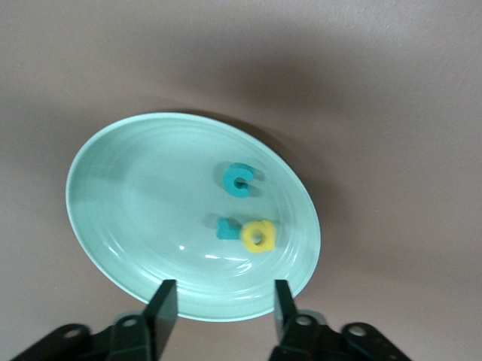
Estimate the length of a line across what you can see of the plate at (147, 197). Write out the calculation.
True span ~ 19.3 cm
Opposite edges: (70, 169), (316, 263)
Span in pixels = sqrt((316 - 70)**2 + (263 - 169)**2) = 263 px
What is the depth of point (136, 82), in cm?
19.7
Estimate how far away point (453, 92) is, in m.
0.170
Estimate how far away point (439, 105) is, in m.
0.175
